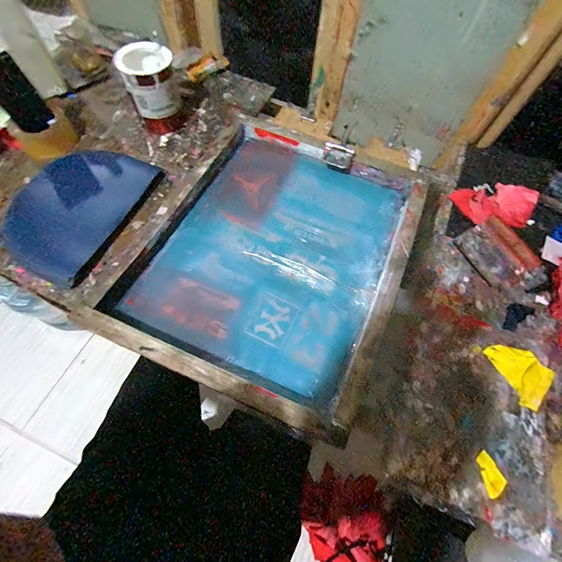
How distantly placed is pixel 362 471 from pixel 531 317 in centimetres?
66.3

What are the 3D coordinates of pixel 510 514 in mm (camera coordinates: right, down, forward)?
(314, 319, 409)

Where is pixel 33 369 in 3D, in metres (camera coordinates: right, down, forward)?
(-0.993, 0.355, 1.199)

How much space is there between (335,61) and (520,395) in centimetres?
78.4

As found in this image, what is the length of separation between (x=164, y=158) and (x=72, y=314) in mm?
389

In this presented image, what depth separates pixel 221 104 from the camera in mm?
763

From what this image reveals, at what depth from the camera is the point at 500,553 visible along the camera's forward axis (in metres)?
0.56

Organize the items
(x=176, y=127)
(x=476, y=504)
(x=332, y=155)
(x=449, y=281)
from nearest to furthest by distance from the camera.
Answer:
(x=476, y=504), (x=449, y=281), (x=332, y=155), (x=176, y=127)

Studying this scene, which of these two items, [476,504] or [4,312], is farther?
[4,312]

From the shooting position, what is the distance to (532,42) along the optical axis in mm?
555

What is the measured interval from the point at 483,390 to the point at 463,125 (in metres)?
0.60

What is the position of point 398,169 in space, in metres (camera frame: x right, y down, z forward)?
(0.252, -0.239, 0.644)

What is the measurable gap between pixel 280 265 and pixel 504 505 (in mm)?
483

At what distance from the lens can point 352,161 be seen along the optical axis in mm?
649

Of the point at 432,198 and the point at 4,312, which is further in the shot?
the point at 4,312

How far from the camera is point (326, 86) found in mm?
769

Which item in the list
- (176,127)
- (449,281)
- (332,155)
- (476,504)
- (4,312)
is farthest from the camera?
(4,312)

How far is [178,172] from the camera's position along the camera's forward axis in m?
0.66

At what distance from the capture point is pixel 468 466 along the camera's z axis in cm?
43.5

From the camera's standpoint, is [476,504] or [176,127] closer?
[476,504]

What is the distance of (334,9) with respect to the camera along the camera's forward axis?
2.208ft

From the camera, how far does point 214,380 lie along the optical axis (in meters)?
0.44

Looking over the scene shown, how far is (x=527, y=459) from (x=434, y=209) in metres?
0.47
